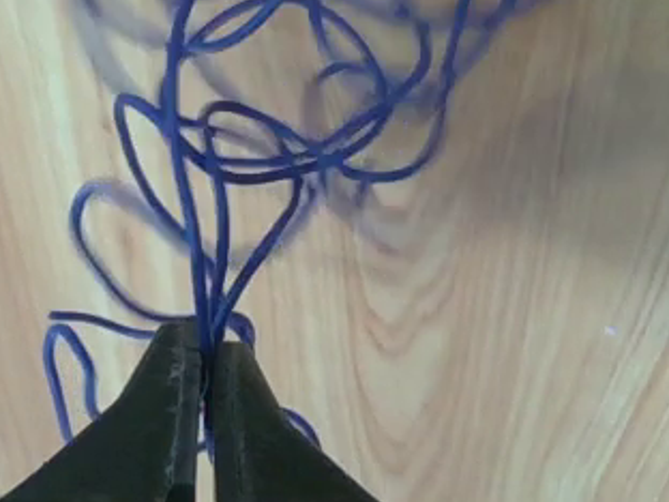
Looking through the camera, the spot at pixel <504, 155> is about 18.4 cm away.
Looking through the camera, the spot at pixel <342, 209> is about 21.2 cm away.
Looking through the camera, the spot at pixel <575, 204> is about 18.3 cm away.
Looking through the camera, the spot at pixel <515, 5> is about 16.6 cm away.
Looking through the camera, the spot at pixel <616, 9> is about 15.8 cm away.
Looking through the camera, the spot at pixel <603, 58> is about 16.4 cm away.
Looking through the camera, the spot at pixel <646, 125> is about 16.7 cm away.
